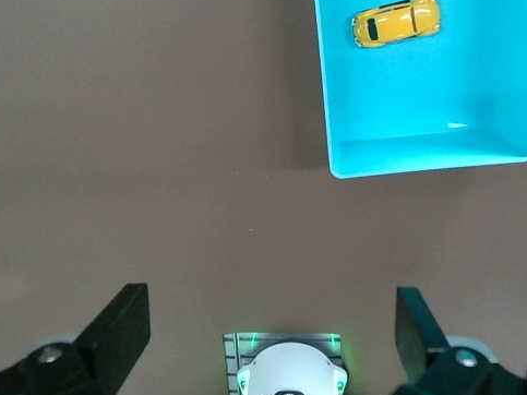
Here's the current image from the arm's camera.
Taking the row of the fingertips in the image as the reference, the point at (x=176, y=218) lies above it.
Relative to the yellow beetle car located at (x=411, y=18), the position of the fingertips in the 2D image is lower.
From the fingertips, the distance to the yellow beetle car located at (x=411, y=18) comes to 422 mm.
